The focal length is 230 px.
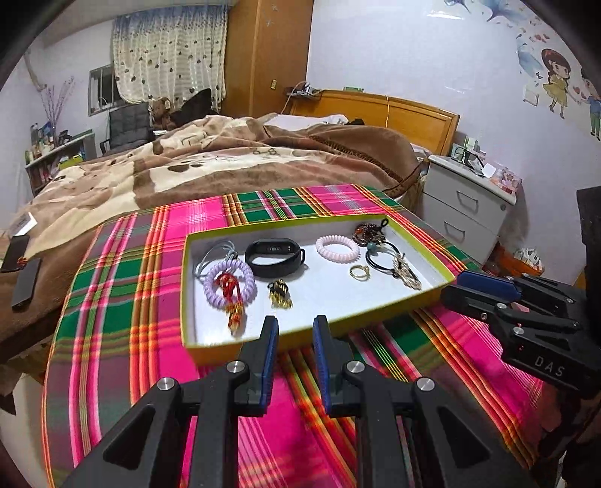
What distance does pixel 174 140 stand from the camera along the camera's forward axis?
101.2 centimetres

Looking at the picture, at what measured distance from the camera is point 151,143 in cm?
92.8

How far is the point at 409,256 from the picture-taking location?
29.6 cm

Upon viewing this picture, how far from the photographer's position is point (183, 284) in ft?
0.618

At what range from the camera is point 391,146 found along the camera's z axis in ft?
2.670

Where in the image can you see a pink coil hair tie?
[337, 249]

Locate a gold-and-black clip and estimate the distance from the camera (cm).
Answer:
[279, 294], 21.8 cm

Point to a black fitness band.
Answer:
[274,257]

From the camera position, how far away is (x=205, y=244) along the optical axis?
258 mm

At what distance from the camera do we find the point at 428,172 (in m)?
0.800

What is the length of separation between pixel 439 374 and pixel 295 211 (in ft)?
1.036

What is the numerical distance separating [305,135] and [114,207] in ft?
3.159

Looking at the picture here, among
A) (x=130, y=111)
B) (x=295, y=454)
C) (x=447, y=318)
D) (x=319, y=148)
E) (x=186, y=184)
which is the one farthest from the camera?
(x=130, y=111)

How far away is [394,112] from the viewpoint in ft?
3.673

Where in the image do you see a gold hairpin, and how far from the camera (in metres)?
(398, 265), 0.275 metres

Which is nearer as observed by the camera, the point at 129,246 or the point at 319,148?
the point at 129,246

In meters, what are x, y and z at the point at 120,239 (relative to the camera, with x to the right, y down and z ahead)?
(-0.275, -0.035, 0.280)

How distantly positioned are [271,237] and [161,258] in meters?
0.146

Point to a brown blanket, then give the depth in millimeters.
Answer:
(210,165), 700 millimeters

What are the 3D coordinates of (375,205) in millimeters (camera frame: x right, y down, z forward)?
(154, -113, 432)

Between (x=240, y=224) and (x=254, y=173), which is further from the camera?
(x=254, y=173)

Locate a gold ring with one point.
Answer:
[360, 272]

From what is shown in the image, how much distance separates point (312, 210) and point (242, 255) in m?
0.167
